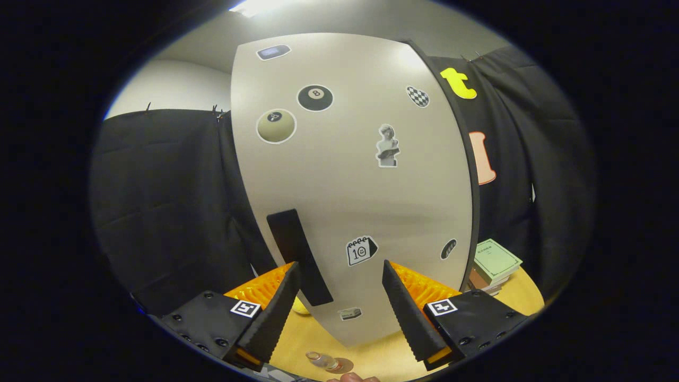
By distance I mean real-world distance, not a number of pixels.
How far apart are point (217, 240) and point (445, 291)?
1.107m

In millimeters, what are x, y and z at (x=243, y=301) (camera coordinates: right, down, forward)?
(-55, 69, 66)

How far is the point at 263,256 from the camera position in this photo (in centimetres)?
97.2

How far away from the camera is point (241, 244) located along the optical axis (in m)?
0.914

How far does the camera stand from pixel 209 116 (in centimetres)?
89.8

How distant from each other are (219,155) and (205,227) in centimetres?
57.9

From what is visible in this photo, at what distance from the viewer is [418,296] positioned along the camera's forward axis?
0.080 m

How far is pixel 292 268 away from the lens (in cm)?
13.1

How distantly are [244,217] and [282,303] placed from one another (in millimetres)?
1025

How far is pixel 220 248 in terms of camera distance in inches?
30.99

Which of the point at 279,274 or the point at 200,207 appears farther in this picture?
the point at 200,207

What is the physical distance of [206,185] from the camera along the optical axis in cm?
82.4

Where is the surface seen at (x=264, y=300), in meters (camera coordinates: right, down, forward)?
(-0.047, 0.075, 0.078)

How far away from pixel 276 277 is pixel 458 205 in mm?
285

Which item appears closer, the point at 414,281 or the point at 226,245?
the point at 414,281

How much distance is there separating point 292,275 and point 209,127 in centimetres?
139.2

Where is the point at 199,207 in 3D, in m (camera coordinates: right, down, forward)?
(-0.847, 0.085, 0.747)

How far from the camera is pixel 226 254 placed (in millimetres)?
806

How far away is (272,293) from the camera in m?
0.087

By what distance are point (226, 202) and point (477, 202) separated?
1217mm
